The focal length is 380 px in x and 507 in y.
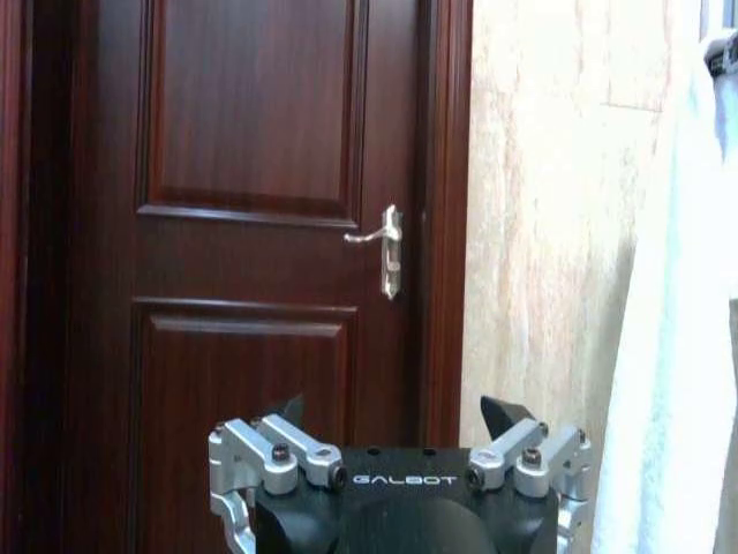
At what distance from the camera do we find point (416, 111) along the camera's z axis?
795mm

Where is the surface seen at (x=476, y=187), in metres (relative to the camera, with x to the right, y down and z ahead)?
(0.197, -0.139, 0.727)

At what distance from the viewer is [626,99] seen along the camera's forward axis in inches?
30.23

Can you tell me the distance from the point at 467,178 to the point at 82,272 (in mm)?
755

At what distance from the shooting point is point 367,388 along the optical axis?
0.794m

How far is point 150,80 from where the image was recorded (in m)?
0.737

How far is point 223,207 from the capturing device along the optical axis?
29.79 inches

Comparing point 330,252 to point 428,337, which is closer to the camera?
point 428,337

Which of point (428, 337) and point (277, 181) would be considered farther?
point (277, 181)

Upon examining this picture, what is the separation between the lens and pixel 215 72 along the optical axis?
29.76 inches

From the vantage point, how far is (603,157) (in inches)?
29.93

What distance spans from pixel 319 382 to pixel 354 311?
0.133 meters

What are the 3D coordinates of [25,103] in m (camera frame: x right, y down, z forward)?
(-0.583, -0.224, 0.620)

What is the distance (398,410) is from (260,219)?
1.368 ft

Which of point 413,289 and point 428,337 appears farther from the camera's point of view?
point 413,289

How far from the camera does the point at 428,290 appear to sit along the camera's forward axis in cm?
71.6

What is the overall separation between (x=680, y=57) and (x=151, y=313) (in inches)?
45.08

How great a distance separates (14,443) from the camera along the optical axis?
62.1cm

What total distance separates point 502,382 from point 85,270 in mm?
827

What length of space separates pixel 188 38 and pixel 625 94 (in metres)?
0.896

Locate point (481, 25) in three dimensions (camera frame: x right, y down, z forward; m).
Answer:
(0.208, -0.379, 0.733)
